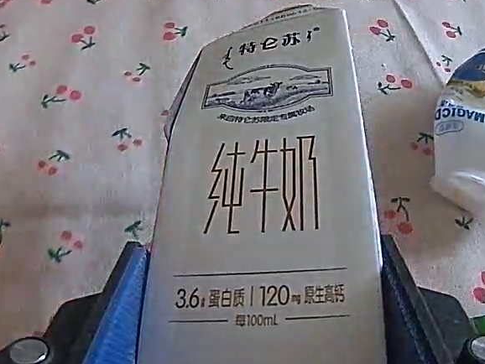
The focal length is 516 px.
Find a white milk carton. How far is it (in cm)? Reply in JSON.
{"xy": [264, 211], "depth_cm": 11.5}
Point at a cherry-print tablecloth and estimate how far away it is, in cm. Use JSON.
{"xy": [66, 44], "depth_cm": 24.2}
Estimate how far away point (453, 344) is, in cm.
7.5
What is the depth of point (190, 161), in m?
0.125
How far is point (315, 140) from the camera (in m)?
0.126
